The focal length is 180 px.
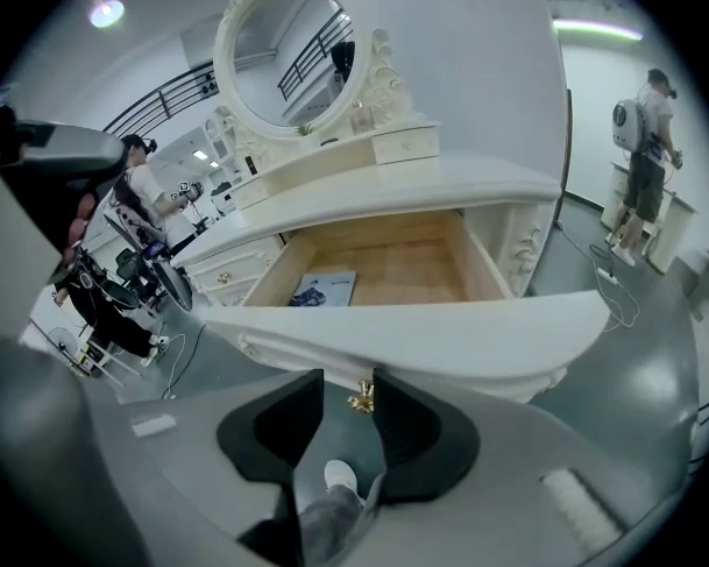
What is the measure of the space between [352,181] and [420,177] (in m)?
0.165

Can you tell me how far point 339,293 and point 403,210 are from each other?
0.548 ft

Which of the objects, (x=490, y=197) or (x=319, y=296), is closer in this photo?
(x=490, y=197)

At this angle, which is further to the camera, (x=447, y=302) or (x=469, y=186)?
(x=447, y=302)

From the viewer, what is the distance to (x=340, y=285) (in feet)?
1.026

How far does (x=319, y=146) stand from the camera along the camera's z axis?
44.6 cm

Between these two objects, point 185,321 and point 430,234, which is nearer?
point 430,234

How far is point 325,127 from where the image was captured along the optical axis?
44.8 centimetres

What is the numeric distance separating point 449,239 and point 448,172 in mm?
119

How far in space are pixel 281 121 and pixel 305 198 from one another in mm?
431

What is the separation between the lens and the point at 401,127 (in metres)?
0.347

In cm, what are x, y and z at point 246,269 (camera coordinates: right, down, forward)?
(-26.7, -3.4, 39.0)

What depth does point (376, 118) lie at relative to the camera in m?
0.393

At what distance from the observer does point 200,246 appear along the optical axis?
0.397 metres

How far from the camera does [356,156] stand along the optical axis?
0.456 metres

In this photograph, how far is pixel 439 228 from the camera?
1.086ft

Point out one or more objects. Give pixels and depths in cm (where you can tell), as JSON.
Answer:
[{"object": "small gold knob", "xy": [363, 396]}, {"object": "drawer", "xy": [442, 333]}, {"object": "blue-and-white booklet", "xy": [323, 288], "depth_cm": 31.9}]

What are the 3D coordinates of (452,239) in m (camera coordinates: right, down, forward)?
(0.177, -0.079, 0.292)
